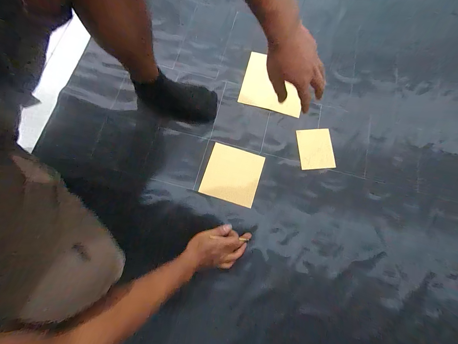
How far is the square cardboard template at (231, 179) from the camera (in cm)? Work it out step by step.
Opposite edges: (206, 166), (258, 183)
Physical span ≈ 15.2 cm
Span in the image = √((258 − 206)² + (183 − 166)²) = 55 px
Focal length ≈ 200 px
Depth = focal length × physical span ÷ span in the image = 200 × 15.2 ÷ 55 = 55.3 cm
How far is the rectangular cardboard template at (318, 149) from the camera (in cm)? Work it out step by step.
Opposite edges: (312, 129), (318, 169)
Physical span ≈ 11.8 cm
Span in the image = √((318 − 312)² + (169 − 129)²) = 40 px
Depth = focal length × physical span ÷ span in the image = 200 × 11.8 ÷ 40 = 59.0 cm
